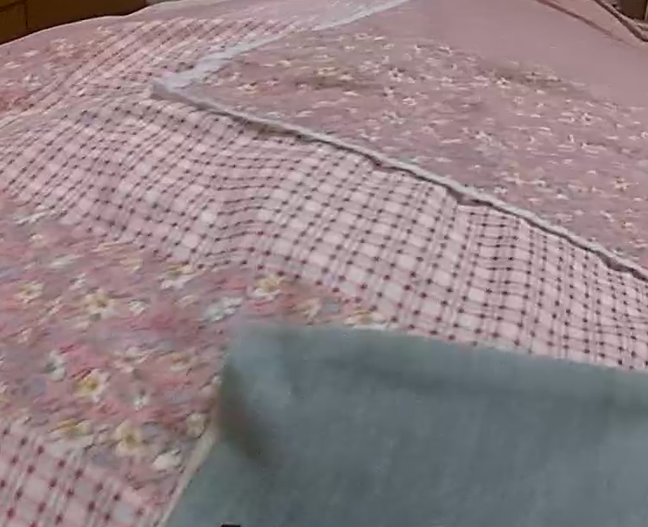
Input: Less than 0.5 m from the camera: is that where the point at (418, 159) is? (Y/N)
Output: Y.
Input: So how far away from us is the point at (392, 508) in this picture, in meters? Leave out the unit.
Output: 0.115
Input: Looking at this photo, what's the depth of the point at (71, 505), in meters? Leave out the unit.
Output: 0.114
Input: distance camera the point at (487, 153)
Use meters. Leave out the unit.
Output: 0.259
